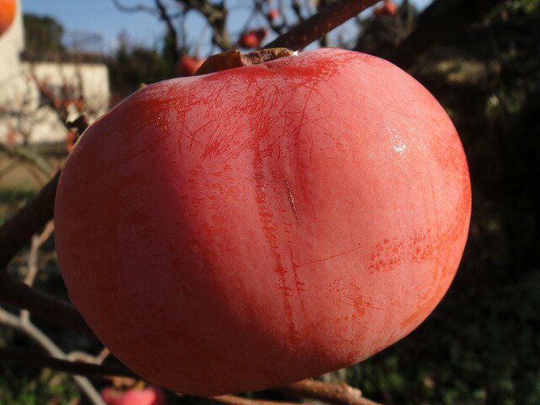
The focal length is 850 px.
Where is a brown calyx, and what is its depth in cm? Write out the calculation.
Location: (240, 59)
Endpoints: (197, 69), (294, 52)
Size in pixels = sqrt((294 - 197)^2 + (69 - 52)^2) = 98 px
True size ≈ 2.2 cm
Depth = focal length * true size / size in pixels = 850 * 2.2 / 98 = 19.1 cm
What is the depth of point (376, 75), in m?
0.178
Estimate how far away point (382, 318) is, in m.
0.173
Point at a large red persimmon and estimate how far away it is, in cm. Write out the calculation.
Location: (264, 221)
Endpoints: (65, 272), (467, 167)
Size in pixels = sqrt((467 - 65)^2 + (272 - 167)^2) = 415 px
True size ≈ 8.1 cm
Depth = focal length * true size / size in pixels = 850 * 8.1 / 415 = 16.6 cm
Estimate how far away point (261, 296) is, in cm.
16.3
